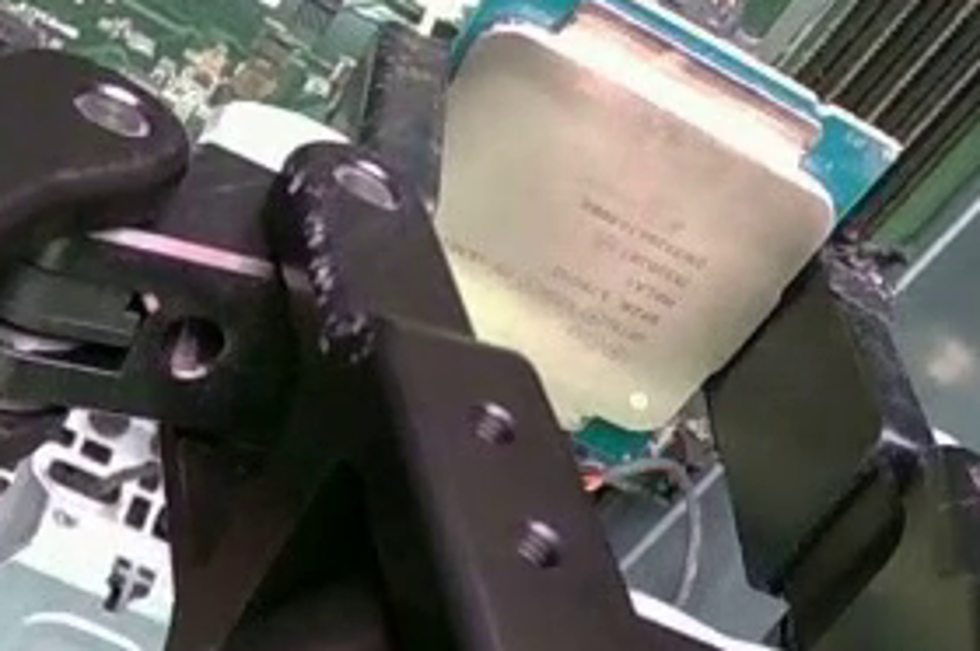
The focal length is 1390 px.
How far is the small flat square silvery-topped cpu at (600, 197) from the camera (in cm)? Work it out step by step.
True size ≈ 4.2 cm
Edge pixels: (446, 94), (769, 309)
Apparent size = √((769 − 446)² + (309 − 94)²) = 388 px
Distance = focal length × true size ÷ apparent size = 1390 × 4.2 ÷ 388 = 15.0 cm
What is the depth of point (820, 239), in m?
0.145
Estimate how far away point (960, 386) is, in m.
0.272
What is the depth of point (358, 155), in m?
0.114
